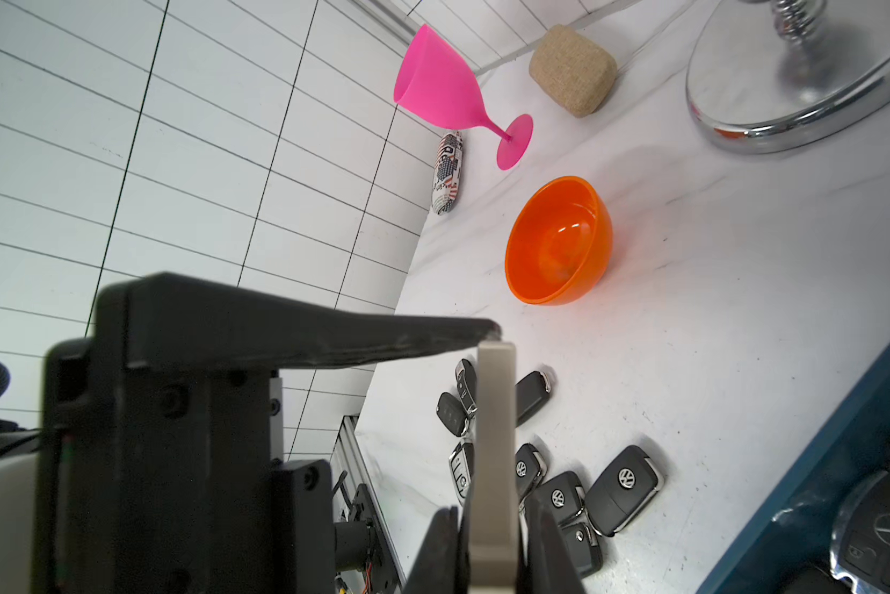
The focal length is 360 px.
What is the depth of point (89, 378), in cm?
8.0
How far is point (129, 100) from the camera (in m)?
0.522
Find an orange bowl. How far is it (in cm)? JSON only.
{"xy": [561, 238], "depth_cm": 36.5}
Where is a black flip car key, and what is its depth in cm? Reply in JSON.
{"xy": [450, 408], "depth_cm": 46.2}
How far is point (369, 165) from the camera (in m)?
0.712
